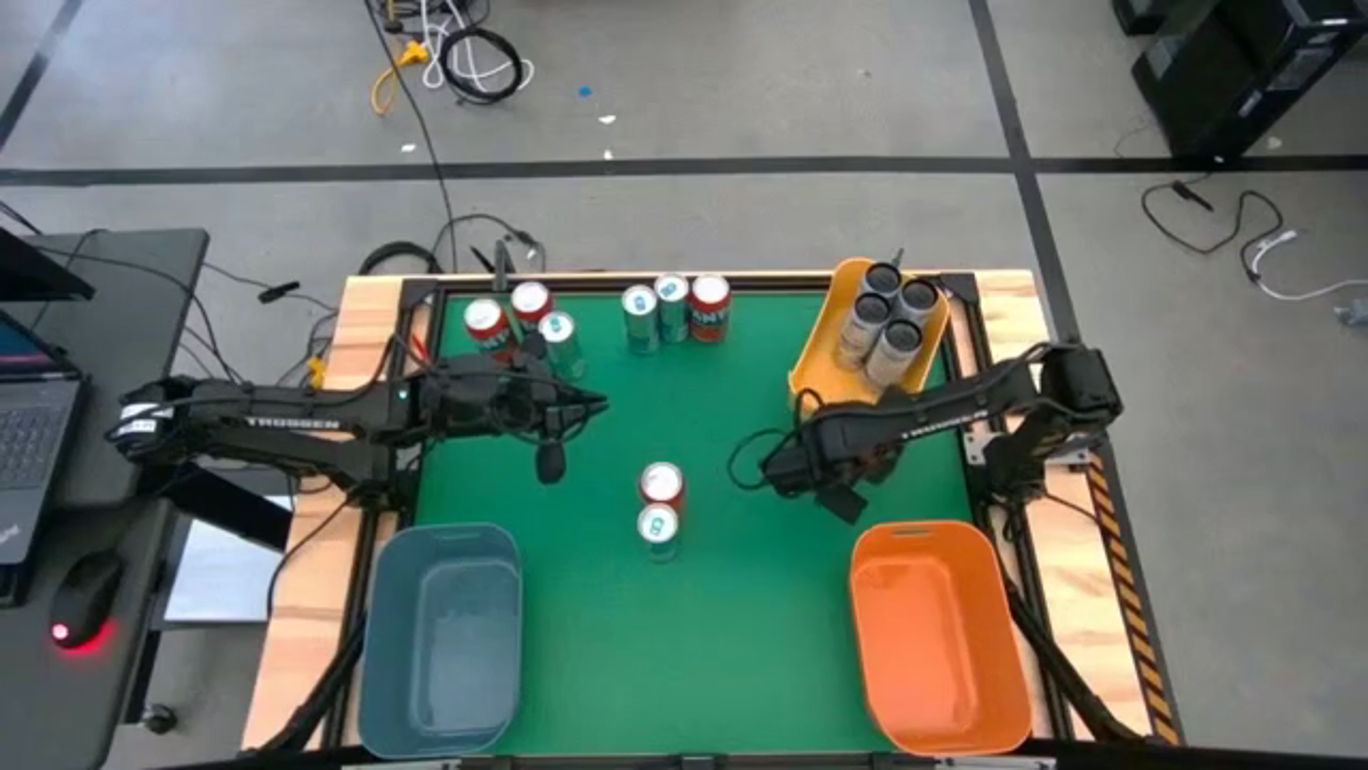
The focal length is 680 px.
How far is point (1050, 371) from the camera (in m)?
0.70
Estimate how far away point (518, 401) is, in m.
0.80
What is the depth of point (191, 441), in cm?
71.4
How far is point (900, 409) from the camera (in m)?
0.71
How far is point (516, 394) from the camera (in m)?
0.80
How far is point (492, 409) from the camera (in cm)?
80.8
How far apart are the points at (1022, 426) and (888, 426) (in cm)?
23.3
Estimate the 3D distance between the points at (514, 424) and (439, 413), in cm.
9.2
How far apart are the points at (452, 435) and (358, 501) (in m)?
0.23
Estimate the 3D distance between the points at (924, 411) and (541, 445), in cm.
43.4
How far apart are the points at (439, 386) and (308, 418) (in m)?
0.15
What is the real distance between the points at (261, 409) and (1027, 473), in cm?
91.2
